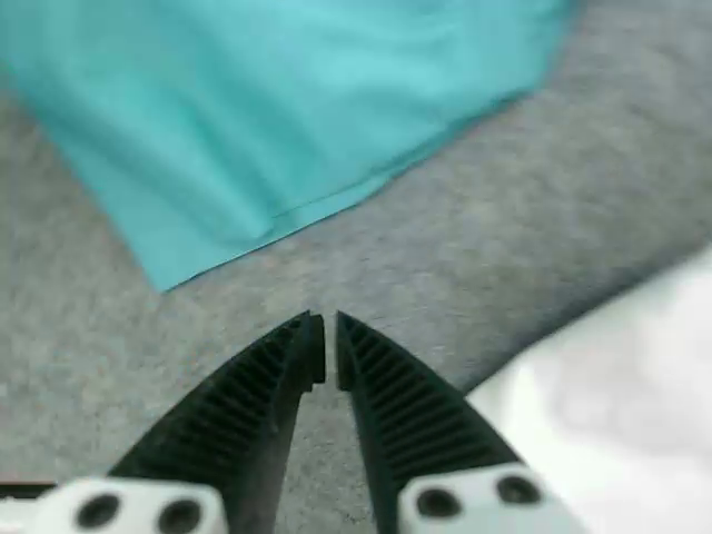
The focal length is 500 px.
Question: Compute the depth of pixel (70, 31) in camera coordinates.
Options: 0.083 m | 0.168 m
Answer: 0.168 m

Question: depth of pixel (709, 275)
Options: 0.018 m | 0.161 m | 0.077 m | 0.037 m
Answer: 0.161 m

Question: Compute the depth of pixel (98, 236) in camera coordinates.
Options: 0.315 m | 0.077 m | 0.197 m | 0.123 m
Answer: 0.197 m

Question: Please determine how far apart pixel (70, 31) and pixel (577, 115) are.
Options: 0.179 m | 0.389 m
Answer: 0.179 m

Question: Compute the depth of pixel (625, 174) in camera coordinates.
Options: 0.378 m | 0.196 m
Answer: 0.196 m

Question: how far pixel (178, 304) from pixel (625, 174)
Options: 0.367 m | 0.185 m
Answer: 0.185 m

Question: Pixel (706, 193) — depth?
Options: 0.300 m | 0.200 m
Answer: 0.200 m

